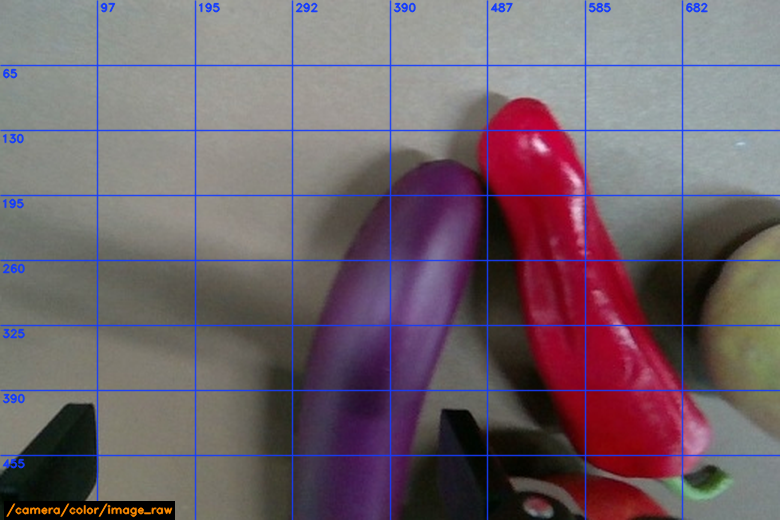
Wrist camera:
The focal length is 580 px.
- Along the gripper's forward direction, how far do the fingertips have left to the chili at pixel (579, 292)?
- 1.3 centimetres
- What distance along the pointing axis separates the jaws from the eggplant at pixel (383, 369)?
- 0.8 centimetres
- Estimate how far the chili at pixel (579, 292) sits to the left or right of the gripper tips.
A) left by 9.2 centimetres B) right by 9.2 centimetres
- B)
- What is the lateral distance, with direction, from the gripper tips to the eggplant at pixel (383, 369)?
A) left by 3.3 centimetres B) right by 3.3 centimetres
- B)
